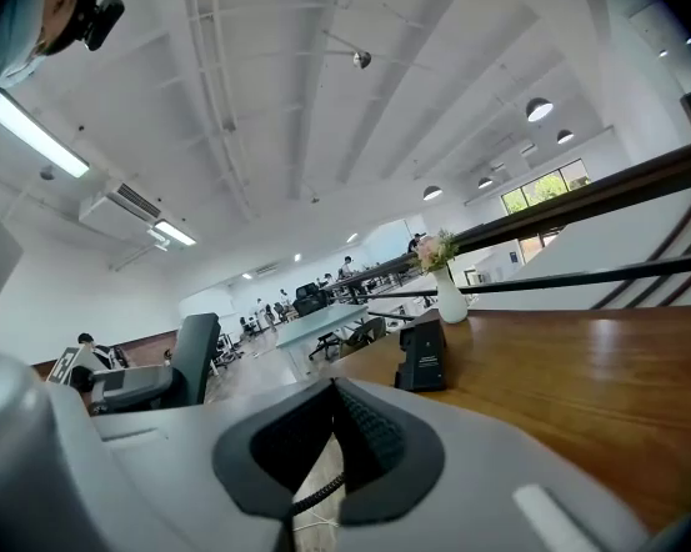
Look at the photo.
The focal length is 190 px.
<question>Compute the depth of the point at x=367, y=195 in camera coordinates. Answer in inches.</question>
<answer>223.2 inches</answer>
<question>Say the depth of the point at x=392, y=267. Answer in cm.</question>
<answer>139.5 centimeters</answer>
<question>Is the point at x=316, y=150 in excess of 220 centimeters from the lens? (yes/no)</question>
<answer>yes</answer>
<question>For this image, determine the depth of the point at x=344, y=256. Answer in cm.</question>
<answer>603.6 centimeters</answer>
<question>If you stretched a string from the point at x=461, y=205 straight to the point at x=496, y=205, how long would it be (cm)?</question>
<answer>130.7 centimeters</answer>
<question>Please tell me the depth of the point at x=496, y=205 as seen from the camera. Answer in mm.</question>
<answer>5596 millimeters</answer>
